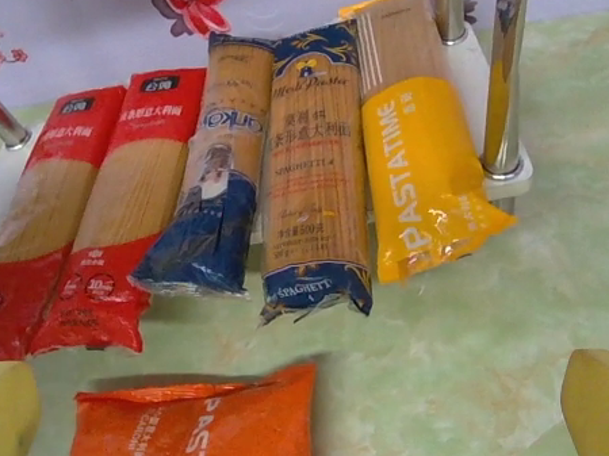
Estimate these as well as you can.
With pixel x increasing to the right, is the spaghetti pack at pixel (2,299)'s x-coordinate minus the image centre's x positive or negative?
Negative.
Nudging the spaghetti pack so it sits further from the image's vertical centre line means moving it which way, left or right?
Left.
